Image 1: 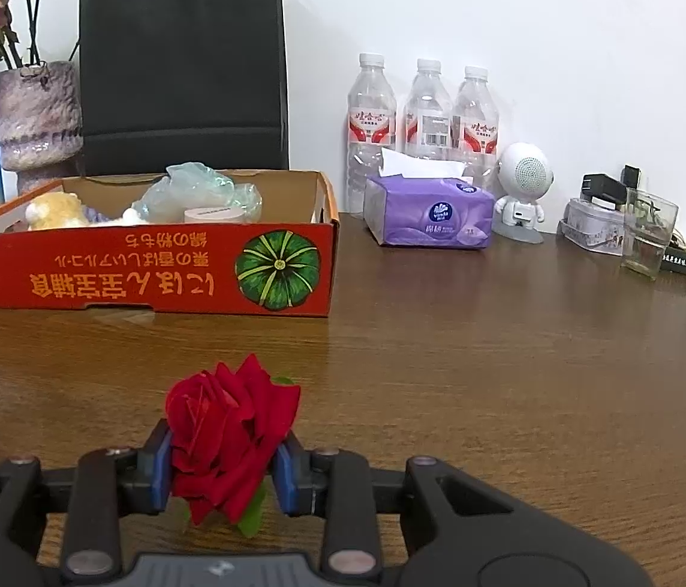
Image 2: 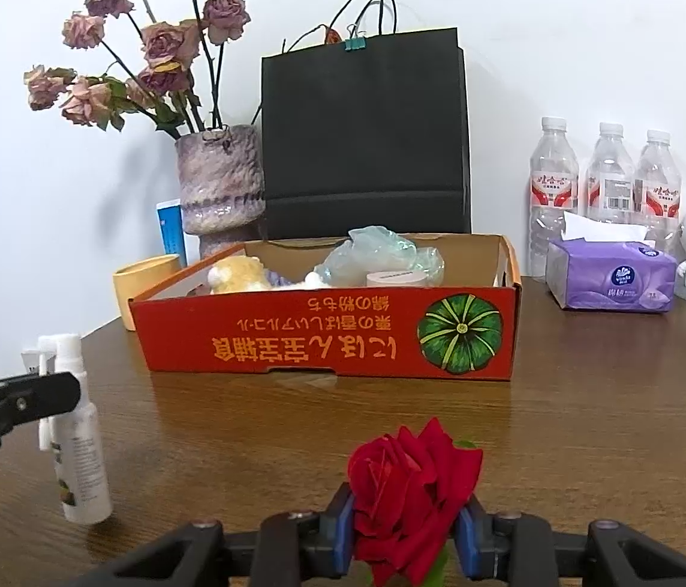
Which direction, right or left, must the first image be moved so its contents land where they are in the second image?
right
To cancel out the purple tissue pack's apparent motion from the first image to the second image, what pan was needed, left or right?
right
